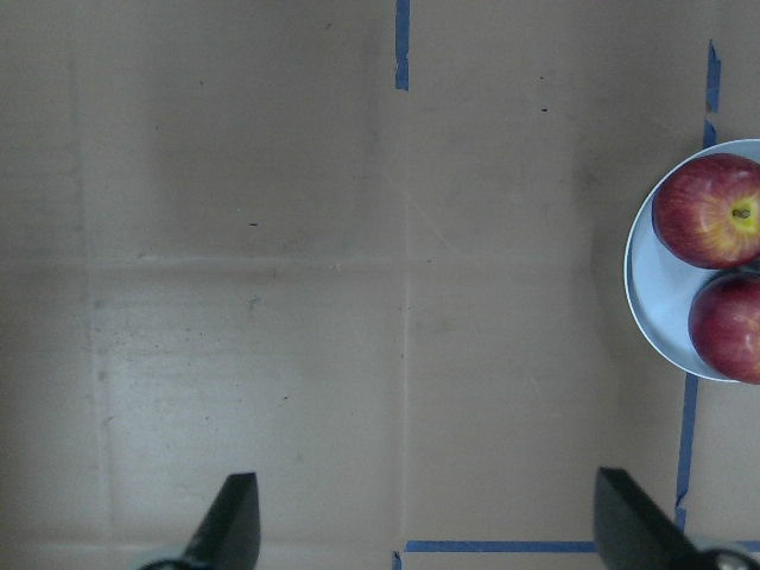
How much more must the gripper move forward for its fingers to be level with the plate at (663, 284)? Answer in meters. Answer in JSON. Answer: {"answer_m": 0.271}
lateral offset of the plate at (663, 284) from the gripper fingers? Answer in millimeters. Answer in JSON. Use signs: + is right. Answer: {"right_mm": 202}
